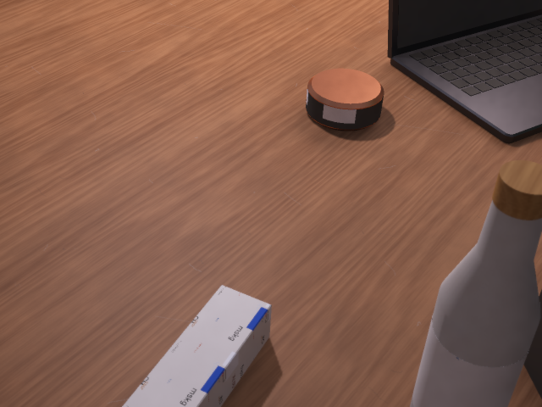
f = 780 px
Given the bottle at 488,303 and the can at 344,99, the farther one from the lens is the can.
From the camera's viewpoint, the farther of the surface at 171,388 and the surface at 445,326 is the surface at 171,388.
The distance separating the can at 344,99 and the bottle at 488,303 is roughly 17.3 in.
Along the camera's viewing axis, the surface at 122,276 is 26.1 in out.
Of the pair the surface at 174,181 and the surface at 425,308, the one farther out is the surface at 174,181.
The distance separating the surface at 171,388 and the surface at 445,326 is roughly 7.5 in.
